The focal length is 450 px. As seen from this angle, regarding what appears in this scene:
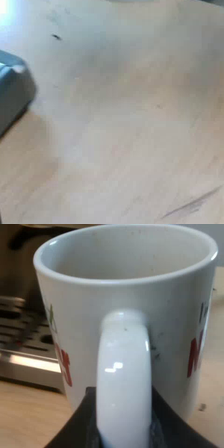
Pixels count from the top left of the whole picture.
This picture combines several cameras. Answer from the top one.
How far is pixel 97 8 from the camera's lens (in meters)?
0.612

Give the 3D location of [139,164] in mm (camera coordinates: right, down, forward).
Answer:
(27, 52, 443)

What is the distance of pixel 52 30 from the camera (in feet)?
1.895

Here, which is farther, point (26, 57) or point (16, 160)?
point (26, 57)

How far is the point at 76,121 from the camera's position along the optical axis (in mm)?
479

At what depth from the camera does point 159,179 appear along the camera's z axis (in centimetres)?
43.3

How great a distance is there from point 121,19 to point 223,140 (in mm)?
224

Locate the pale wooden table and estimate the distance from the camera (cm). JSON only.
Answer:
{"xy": [162, 112], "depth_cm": 49.0}

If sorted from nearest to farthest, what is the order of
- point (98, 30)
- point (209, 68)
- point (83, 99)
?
point (83, 99) < point (209, 68) < point (98, 30)

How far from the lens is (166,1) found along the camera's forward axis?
0.629m

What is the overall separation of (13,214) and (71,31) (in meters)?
0.261

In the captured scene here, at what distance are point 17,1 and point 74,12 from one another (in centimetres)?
8.0

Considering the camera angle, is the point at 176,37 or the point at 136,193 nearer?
the point at 136,193

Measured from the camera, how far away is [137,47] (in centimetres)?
56.1

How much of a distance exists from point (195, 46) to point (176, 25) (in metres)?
0.046

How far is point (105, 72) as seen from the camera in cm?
52.9

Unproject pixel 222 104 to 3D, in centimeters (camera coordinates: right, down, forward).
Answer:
(12.3, -0.9, 50.2)

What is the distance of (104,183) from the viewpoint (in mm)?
428
